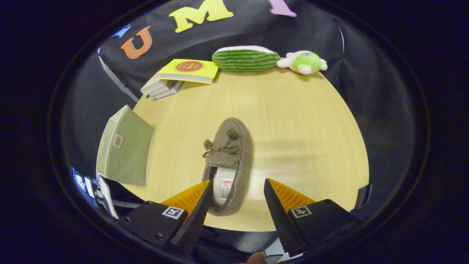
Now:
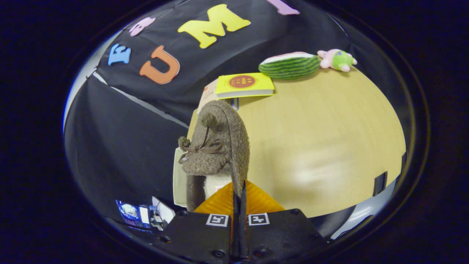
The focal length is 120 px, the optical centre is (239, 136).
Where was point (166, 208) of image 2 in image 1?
[103, 183]
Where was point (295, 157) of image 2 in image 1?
[197, 150]
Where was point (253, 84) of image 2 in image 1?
[197, 70]
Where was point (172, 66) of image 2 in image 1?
[145, 44]
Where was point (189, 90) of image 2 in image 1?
[149, 68]
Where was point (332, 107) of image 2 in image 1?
[264, 105]
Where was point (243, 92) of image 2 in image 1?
[182, 76]
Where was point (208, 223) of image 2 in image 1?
on the gripper
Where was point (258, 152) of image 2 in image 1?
[169, 138]
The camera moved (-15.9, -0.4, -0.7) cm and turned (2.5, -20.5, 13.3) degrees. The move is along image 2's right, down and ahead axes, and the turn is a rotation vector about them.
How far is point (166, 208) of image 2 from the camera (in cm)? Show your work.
In image 1: (103, 183)
Lens distortion: too large to triangulate
Depth by eye ≈ 60.2 cm
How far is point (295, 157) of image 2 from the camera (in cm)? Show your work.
In image 1: (197, 150)
Lens distortion: too large to triangulate
Depth by eye ≈ 34.1 cm
